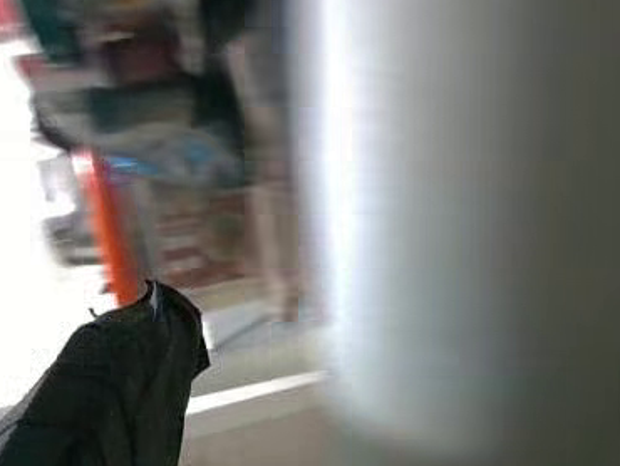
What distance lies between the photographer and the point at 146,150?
1142 millimetres

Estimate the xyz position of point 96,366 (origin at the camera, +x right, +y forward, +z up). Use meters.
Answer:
(-0.024, 0.078, -0.015)

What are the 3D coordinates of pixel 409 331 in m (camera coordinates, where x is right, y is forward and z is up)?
(0.011, 0.073, -0.011)

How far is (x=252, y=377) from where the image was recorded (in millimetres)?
616

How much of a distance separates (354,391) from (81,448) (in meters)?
0.030

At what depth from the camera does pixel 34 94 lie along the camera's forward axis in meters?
1.154

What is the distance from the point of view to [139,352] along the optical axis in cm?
8.4

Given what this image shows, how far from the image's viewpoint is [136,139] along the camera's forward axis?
3.761ft

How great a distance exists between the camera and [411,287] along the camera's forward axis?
0.072 m

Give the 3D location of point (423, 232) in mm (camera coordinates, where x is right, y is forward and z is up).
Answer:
(12, 71, 0)

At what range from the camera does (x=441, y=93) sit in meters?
0.067

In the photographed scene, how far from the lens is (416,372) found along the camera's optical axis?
0.242 ft

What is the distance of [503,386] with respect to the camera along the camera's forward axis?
7.0 centimetres
